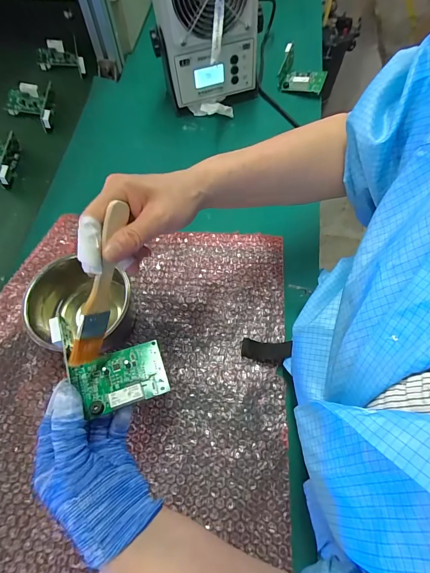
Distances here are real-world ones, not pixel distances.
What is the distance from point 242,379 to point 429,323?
24.7 centimetres

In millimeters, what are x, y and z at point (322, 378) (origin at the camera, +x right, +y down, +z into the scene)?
(106, 91, 293)

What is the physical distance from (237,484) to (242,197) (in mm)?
312

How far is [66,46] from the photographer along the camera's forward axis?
65.8 centimetres

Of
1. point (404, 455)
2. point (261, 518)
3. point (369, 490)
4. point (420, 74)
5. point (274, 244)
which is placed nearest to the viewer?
point (404, 455)

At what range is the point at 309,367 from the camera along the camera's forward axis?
0.303 meters

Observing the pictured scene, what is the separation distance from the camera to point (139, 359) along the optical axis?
307mm

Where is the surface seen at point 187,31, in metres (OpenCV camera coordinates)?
(-0.040, -0.380, 0.461)

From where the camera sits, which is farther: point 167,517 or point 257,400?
point 257,400

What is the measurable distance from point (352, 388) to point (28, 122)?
2.315 ft

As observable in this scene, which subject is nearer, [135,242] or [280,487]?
[135,242]

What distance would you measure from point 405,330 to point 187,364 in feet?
0.886

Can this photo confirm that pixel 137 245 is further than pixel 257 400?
No

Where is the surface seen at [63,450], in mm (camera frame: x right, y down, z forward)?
(-114, 124, 229)

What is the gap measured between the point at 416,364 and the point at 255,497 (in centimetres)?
25.5

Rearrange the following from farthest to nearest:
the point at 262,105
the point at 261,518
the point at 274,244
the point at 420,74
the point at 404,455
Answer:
the point at 262,105
the point at 274,244
the point at 261,518
the point at 420,74
the point at 404,455

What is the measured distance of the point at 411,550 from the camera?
146 mm

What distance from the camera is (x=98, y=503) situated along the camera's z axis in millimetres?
221

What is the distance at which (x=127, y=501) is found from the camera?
0.768 ft

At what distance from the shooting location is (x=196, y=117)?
0.582 metres

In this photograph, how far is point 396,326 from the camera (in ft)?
0.627

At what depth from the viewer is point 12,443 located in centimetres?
36.1

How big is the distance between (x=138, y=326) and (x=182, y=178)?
222mm
